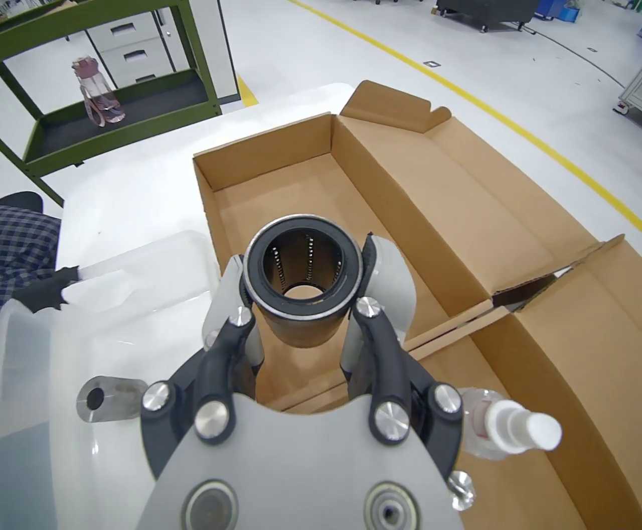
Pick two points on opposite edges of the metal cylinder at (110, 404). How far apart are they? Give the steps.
Real span ≈ 3.8 cm
Edges: (109, 421), (114, 377)
Apparent span = sqrt((114 - 109)^2 + (421 - 377)^2) = 44 px
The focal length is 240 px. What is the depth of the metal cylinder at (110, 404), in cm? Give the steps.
Distance from the camera = focal length * real span / apparent span = 240 * 3.8 / 44 = 20.7 cm
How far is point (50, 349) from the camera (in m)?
0.263
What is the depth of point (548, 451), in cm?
18.5
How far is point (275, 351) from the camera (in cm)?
25.3
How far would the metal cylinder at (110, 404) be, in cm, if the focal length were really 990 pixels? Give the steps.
Distance from the camera = focal length * real span / apparent span = 990 * 3.8 / 44 = 85.5 cm
